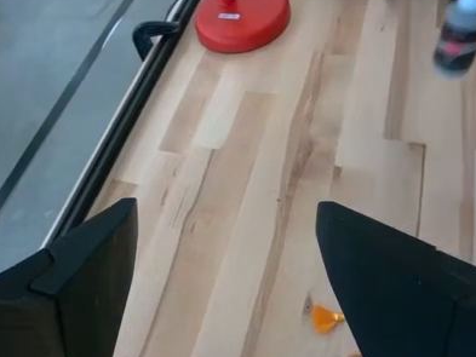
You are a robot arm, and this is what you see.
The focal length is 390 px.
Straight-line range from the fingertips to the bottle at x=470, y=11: thirty-two centimetres.
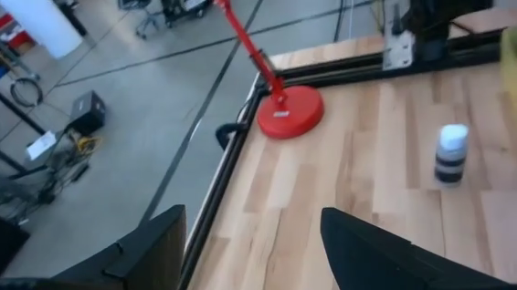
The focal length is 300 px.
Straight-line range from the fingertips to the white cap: thirty-eight centimetres.
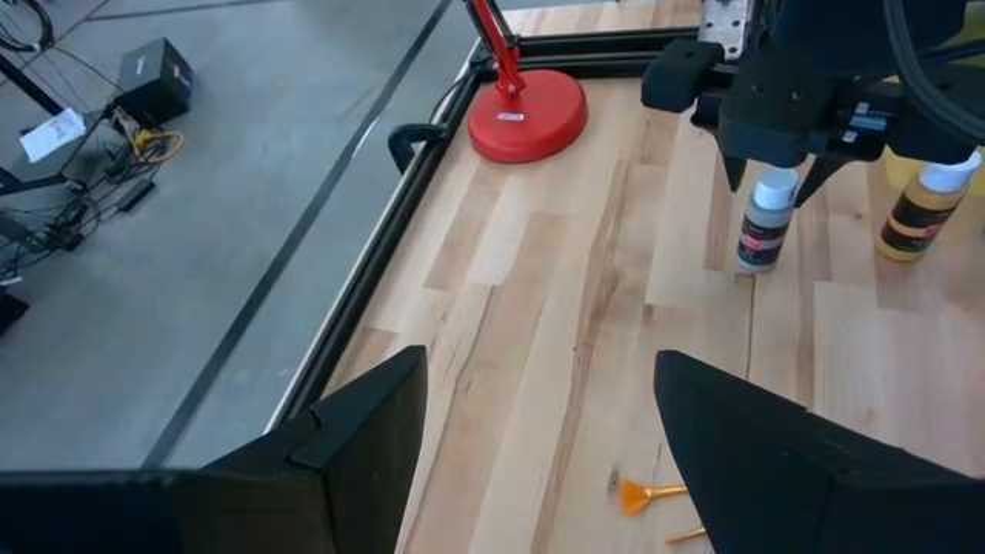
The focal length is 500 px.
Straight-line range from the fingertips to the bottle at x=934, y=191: thirty-nine centimetres.
